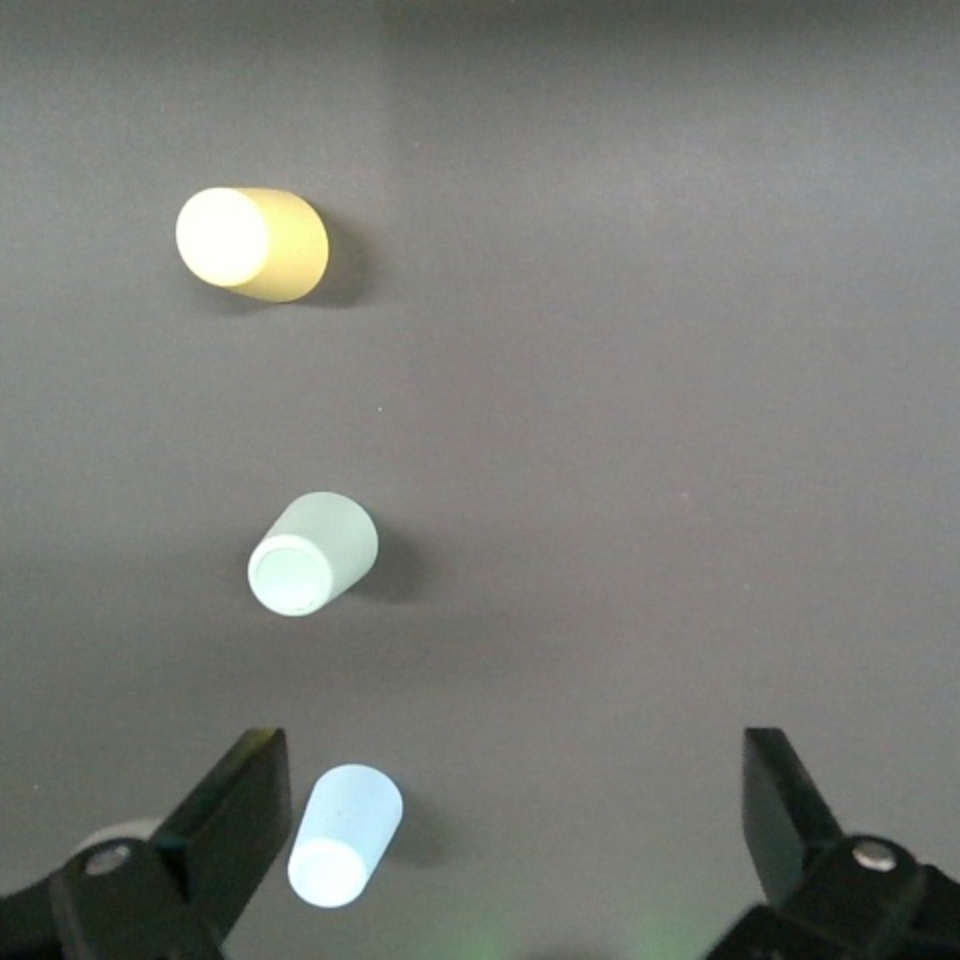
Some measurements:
Range to the yellow cup?
45 cm or so.

How wide does the hand have to open to take the yellow cup?
The yellow cup: about 6 cm.

